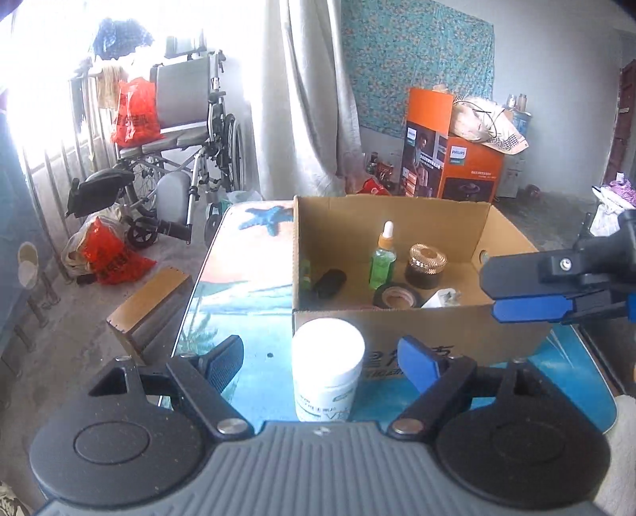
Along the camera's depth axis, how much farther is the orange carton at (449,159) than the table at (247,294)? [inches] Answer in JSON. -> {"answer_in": 36}
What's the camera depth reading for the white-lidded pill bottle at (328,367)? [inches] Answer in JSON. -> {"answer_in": 8}
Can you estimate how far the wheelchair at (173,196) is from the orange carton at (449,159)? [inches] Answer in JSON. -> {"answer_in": 50}
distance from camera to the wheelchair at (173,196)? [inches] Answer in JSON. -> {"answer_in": 39}
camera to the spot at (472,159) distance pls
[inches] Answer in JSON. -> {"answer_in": 52}
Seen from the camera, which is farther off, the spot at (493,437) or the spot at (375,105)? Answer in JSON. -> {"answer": "spot at (375,105)"}
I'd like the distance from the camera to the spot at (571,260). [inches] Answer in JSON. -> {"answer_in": 4}
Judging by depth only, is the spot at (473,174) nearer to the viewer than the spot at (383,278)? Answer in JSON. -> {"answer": false}
